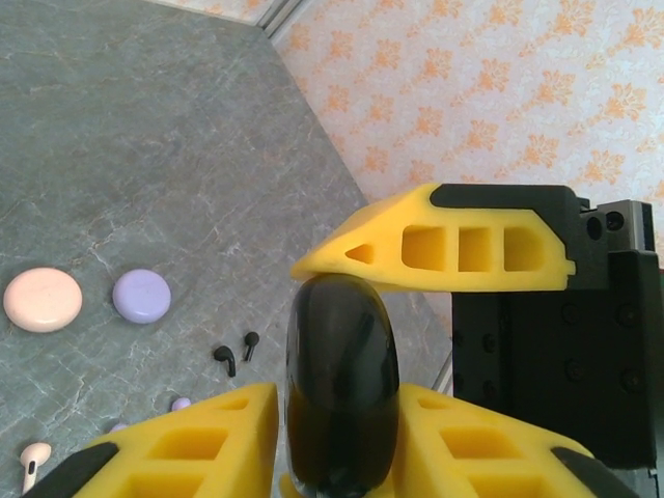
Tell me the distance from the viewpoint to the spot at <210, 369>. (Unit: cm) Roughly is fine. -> 39 cm
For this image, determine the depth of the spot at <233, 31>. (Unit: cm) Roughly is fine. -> 69 cm
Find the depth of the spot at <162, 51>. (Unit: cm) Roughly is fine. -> 54 cm
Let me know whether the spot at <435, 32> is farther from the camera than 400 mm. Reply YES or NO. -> YES
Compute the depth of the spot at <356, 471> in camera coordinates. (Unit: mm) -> 71 mm
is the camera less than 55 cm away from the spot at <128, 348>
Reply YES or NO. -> YES
